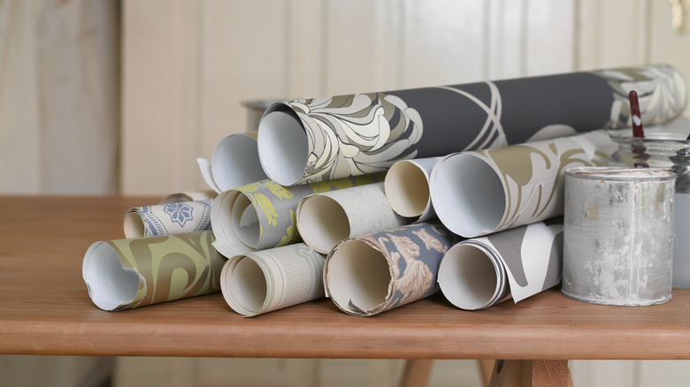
[request] What's the minimum gripper opening that fits around the cream colored paper tube near column 509, row 182 in millimetres? Roughly is fine.
[reply] 77 millimetres.
[request] Quick check: width of the paint-splattered can near column 618, row 236 in millimetres? Roughly is fine.
[reply] 103 millimetres.
[request] I need the width of the olive green wallpaper roll near column 267, row 213. Answer in millimetres. Roughly is fine.
[reply] 66 millimetres.
